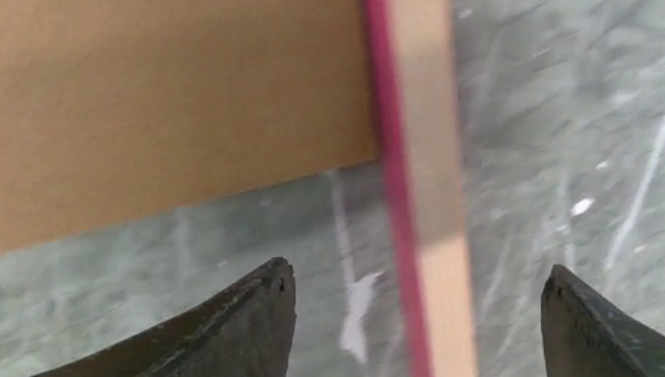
Is distance camera to the surface at column 537, row 228 smaller than 500 mm? Yes.
From the camera, how far is the brown backing board @ column 84, row 135, in millimetres? 149
Report the depth value at the surface at column 379, row 153. Give it in millimetres. 174
What's farther from the viewpoint: the surface at column 414, row 373 or the surface at column 207, row 330? surface at column 414, row 373
What is the distance between the camera and the surface at column 436, row 215, in millimetres? 170
Depth ordering question: the surface at column 380, row 132 in front of the surface at column 609, row 358 relative to the camera? No.
